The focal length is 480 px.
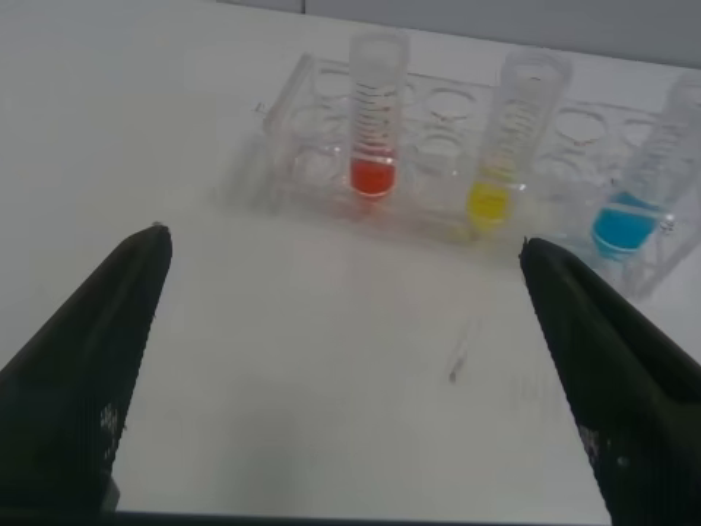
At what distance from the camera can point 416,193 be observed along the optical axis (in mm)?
335

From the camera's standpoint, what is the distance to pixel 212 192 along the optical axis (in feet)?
1.13

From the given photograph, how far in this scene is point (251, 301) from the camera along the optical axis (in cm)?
29.1

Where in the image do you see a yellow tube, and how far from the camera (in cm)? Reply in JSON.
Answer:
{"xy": [507, 146], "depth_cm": 26.5}

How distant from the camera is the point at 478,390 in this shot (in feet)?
0.86

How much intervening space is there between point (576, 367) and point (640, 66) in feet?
1.45

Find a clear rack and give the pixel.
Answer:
[295,139]

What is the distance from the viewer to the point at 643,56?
441 millimetres

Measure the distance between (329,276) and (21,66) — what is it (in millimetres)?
390

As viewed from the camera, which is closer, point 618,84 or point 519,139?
point 519,139

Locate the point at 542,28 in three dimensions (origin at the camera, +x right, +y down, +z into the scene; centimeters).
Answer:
(17.1, -21.0, 44.2)

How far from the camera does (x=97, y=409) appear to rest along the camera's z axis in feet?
0.25

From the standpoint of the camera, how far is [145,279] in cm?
10.0

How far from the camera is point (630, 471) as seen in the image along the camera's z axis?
0.08m

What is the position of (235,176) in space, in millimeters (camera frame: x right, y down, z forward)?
(-87, -66, 354)

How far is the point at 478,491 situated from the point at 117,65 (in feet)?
1.51

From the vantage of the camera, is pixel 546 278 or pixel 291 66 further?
pixel 291 66

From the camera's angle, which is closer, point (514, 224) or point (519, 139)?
point (519, 139)

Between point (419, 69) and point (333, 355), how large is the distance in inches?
11.31
